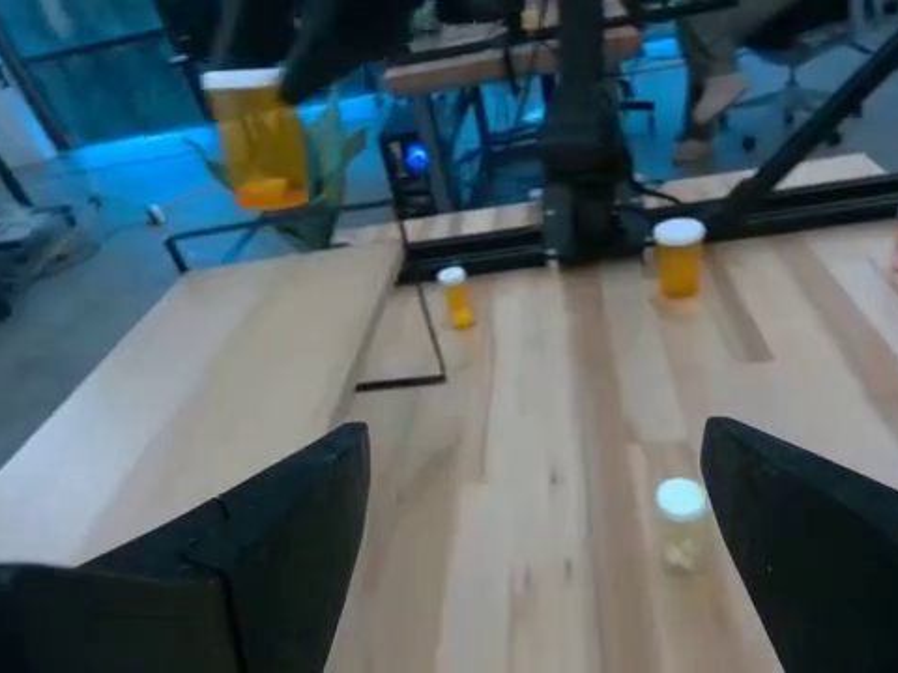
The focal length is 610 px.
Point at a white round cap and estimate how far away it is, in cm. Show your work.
Position in the image: (680, 232)
Endpoints: (655, 232), (704, 232)
Span in pixels = 704 − 655 = 49 px
Actual span ≈ 4.5 cm
Depth = focal length × actual span ÷ span in pixels = 610 × 4.5 ÷ 49 = 56.0 cm
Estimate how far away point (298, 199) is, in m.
0.33
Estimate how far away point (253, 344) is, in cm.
39.9
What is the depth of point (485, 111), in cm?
323.3
